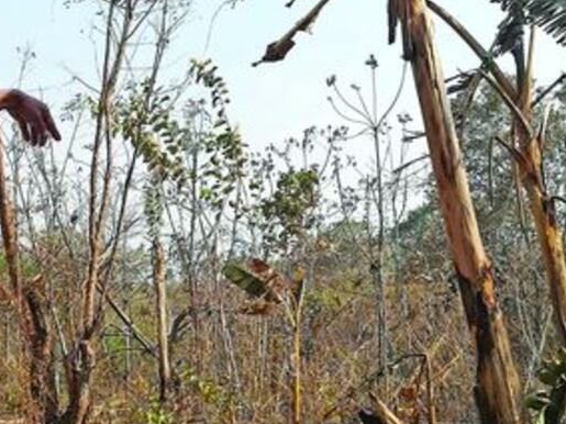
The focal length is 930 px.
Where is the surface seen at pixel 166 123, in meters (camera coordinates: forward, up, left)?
(8.91, 0.85, 1.12)

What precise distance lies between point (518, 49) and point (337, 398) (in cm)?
583

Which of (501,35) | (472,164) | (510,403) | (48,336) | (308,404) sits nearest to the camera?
(510,403)

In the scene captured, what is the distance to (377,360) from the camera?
10335 mm

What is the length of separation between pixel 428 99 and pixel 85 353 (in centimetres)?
389

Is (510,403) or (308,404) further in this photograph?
(308,404)

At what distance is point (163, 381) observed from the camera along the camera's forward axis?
873 centimetres

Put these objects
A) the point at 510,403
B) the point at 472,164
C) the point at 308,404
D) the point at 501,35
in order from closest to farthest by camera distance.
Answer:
the point at 510,403
the point at 501,35
the point at 308,404
the point at 472,164

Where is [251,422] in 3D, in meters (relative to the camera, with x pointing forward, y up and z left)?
(9.55, -2.09, 0.34)

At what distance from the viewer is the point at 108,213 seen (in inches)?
278

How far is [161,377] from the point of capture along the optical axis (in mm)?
8832

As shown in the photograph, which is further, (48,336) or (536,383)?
(536,383)

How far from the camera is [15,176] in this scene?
311 inches

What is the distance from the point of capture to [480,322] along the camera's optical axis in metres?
3.60

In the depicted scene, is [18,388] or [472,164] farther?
[472,164]

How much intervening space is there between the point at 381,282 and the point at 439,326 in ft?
4.96

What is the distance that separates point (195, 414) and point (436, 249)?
6329 mm

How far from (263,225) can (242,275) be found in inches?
72.4

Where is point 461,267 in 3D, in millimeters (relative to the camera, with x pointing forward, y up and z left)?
(3649, -204, -663)

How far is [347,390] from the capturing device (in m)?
9.57

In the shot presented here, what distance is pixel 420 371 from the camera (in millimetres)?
8092

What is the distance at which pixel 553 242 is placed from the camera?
3.99 metres

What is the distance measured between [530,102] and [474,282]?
40.7 inches
